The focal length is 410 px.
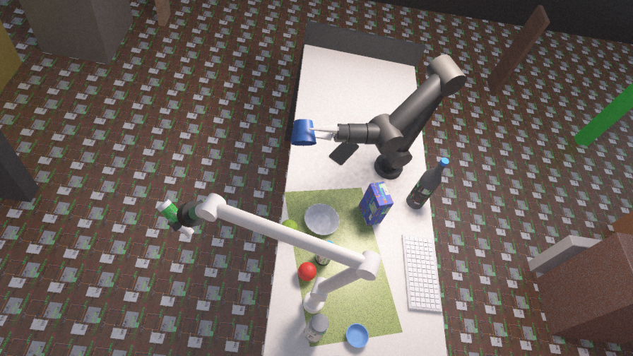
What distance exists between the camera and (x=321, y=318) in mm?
1277

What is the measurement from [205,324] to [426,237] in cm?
123.5

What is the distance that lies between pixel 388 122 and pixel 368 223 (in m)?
0.450

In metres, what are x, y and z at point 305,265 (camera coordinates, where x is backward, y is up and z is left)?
(-1.441, -0.309, 0.039)

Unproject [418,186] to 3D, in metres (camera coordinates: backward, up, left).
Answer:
(-1.647, -0.033, -0.414)

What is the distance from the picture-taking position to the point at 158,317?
2.086 metres

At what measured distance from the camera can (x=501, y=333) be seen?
2.389 m

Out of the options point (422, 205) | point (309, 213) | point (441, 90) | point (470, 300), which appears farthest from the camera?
point (470, 300)

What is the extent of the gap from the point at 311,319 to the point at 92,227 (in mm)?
1615

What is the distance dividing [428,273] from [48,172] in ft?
7.348

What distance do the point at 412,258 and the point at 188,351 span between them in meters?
1.234

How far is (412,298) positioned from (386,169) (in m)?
0.565

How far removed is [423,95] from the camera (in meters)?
1.373

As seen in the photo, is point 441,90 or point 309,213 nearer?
point 441,90

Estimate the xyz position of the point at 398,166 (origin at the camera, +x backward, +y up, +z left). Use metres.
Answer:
(-1.743, 0.050, -0.353)

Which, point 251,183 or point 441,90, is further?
point 251,183

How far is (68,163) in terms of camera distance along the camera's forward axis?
2.483 meters

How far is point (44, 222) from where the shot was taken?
7.392 feet

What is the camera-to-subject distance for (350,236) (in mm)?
1606

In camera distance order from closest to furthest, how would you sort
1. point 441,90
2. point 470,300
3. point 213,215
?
1. point 213,215
2. point 441,90
3. point 470,300

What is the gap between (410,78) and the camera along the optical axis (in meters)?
2.238

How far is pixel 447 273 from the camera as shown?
254.4cm

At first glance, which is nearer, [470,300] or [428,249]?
[428,249]
